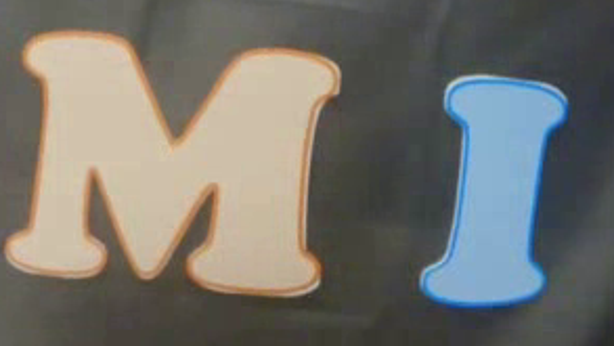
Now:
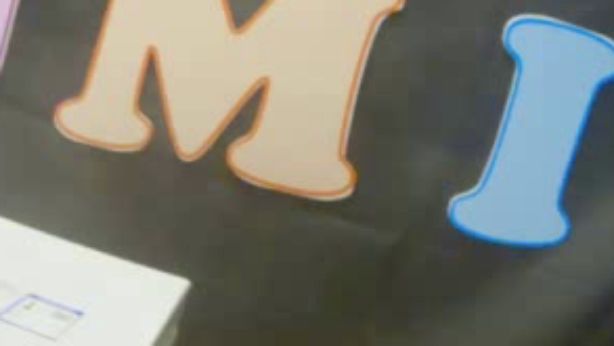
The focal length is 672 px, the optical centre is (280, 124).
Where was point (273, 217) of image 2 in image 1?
[245, 320]
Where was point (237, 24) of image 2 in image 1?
[175, 133]
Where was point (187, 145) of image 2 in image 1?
[145, 263]
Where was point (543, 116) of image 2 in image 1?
[499, 174]
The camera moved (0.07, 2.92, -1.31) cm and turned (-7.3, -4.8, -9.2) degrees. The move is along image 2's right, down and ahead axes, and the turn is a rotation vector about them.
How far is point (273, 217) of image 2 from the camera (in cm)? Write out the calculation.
Same point in image 1: (245, 320)
Lens distortion: too large to triangulate
Depth ≈ 78.7 cm
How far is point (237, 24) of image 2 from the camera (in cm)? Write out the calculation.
Same point in image 1: (175, 133)
Lens distortion: too large to triangulate
Depth ≈ 79.1 cm
